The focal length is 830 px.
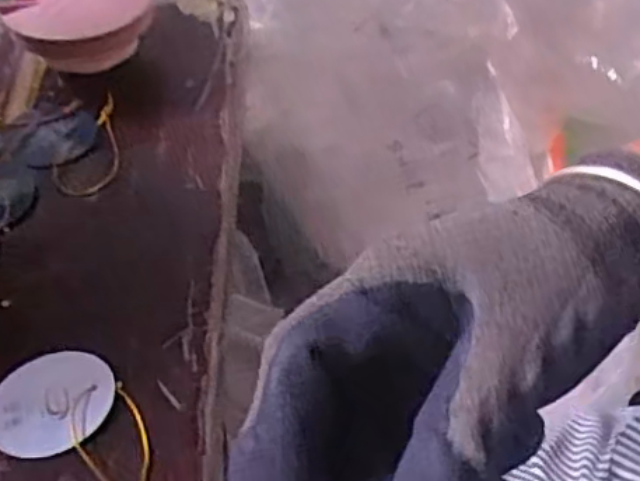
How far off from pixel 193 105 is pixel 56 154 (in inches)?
3.28

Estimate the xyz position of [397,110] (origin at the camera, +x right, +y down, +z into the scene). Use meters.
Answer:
(0.063, -0.106, 0.668)

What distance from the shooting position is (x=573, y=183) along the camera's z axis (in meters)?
0.27

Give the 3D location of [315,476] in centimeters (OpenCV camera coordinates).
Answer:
(-0.1, 6.6, 23.7)

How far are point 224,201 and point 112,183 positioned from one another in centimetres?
6.2

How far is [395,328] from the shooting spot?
0.24 meters

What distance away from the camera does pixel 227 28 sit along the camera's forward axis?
0.56 m

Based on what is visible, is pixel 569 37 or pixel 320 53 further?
pixel 320 53

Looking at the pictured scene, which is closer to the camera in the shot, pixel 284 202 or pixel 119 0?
pixel 119 0

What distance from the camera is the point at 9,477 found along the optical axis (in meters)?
0.35

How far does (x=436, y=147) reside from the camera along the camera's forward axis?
67.6cm

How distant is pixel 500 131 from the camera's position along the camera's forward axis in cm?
62.8

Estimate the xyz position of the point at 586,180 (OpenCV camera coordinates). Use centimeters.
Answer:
(9.1, -2.1, 27.6)

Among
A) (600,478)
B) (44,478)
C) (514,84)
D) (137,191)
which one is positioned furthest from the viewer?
(514,84)

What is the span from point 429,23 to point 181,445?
423 millimetres

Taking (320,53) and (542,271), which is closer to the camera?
(542,271)

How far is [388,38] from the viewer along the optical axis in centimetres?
66.3

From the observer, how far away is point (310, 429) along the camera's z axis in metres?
0.24

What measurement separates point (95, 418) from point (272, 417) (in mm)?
162

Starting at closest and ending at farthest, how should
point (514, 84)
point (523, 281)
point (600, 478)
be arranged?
point (523, 281), point (600, 478), point (514, 84)

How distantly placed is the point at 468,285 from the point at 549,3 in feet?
0.93

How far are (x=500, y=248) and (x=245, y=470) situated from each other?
0.330ft

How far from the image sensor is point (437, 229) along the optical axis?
262mm
